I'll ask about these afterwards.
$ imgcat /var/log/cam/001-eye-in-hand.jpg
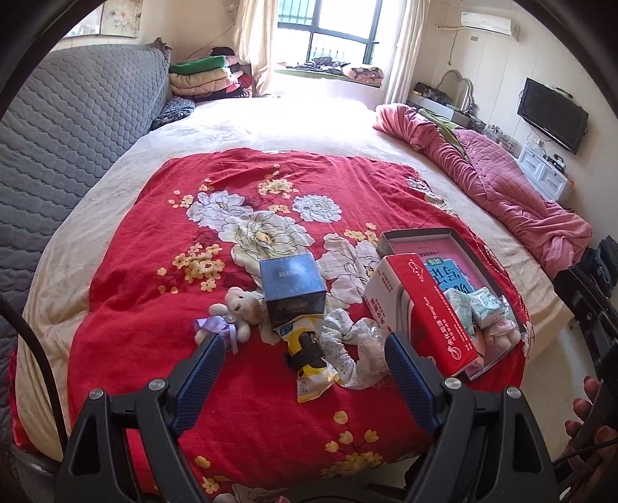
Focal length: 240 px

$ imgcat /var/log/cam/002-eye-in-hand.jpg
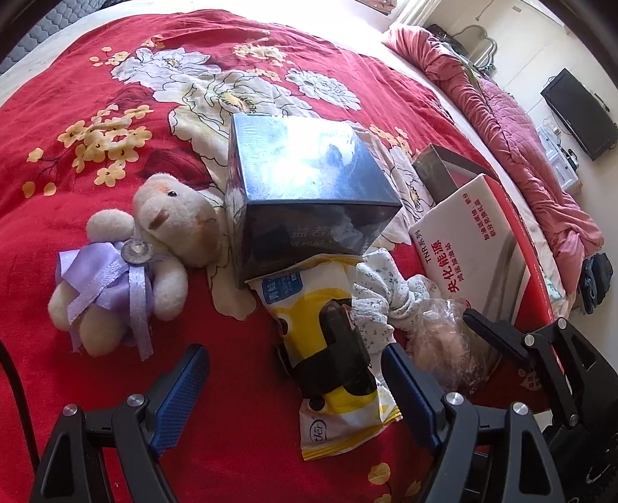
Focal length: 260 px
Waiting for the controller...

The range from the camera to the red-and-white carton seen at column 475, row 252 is 15.5 centimetres.
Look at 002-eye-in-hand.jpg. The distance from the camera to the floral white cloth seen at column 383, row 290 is 15.8 centimetres.
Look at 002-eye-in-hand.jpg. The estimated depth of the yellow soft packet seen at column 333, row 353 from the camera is 10.8 centimetres.
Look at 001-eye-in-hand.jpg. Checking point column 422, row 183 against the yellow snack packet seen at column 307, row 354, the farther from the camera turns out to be point column 422, row 183.
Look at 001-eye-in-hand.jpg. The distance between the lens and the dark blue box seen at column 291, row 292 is 28.1 centimetres.
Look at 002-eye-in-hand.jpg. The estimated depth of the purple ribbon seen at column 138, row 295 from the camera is 8.0 centimetres.
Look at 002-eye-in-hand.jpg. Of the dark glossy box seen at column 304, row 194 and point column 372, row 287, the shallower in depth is the dark glossy box seen at column 304, row 194.
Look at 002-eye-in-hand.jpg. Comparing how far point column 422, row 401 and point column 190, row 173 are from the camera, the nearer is point column 422, row 401.
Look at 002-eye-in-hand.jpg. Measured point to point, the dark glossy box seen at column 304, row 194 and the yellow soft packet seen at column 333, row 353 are 7.0 centimetres apart.
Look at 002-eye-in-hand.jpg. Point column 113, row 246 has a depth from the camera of 8.7 centimetres.
